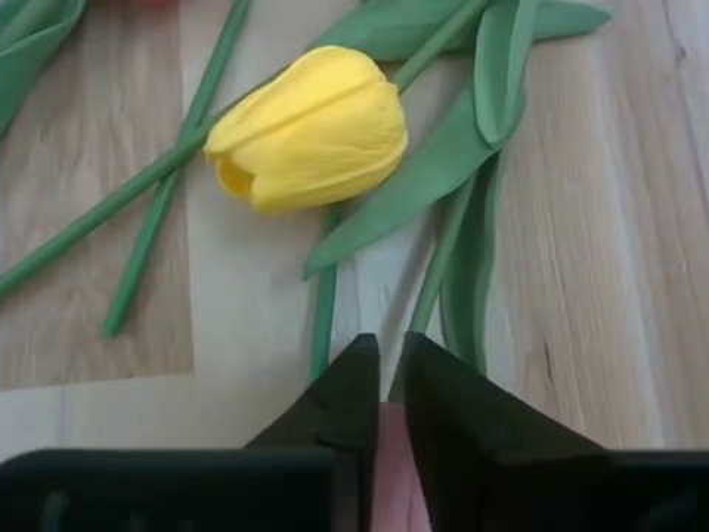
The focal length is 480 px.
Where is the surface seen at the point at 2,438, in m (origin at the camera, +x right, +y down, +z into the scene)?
(-0.082, 0.040, 0.108)

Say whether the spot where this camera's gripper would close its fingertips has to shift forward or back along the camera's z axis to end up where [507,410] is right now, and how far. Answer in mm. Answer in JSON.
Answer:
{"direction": "back", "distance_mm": 40}

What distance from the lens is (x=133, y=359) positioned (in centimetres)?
11.6

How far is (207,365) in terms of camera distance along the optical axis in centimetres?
12.0

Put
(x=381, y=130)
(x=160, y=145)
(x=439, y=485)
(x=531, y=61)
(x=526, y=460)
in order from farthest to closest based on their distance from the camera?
1. (x=531, y=61)
2. (x=160, y=145)
3. (x=381, y=130)
4. (x=439, y=485)
5. (x=526, y=460)

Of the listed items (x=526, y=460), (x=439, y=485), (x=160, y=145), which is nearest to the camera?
(x=526, y=460)

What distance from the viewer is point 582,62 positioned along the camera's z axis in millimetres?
158

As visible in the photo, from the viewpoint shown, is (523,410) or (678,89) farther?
(678,89)

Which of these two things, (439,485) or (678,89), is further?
(678,89)

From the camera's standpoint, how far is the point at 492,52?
0.412ft

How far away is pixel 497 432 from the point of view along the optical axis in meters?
0.063

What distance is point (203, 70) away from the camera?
132mm

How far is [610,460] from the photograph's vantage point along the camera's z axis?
37 millimetres

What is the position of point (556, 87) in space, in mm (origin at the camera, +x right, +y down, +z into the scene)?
(65, -57, 155)

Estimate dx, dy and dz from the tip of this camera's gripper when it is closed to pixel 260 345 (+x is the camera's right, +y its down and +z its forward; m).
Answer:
(-0.032, 0.001, 0.014)

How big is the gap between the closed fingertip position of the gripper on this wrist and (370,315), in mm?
22

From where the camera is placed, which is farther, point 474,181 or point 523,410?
point 474,181

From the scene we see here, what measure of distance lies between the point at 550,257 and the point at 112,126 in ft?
0.420

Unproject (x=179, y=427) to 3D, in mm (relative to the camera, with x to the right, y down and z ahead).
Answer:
(-43, 40, 116)

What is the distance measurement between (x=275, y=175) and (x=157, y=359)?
56 mm

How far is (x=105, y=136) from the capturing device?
0.406ft

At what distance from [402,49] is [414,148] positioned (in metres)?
0.027

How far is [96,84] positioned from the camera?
0.410 feet

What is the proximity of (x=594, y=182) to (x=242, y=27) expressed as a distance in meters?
0.116

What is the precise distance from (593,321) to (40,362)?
149mm

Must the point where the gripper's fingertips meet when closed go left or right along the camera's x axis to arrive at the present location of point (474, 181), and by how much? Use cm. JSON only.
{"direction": "right", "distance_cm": 2.6}

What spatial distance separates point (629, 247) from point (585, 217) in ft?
0.056
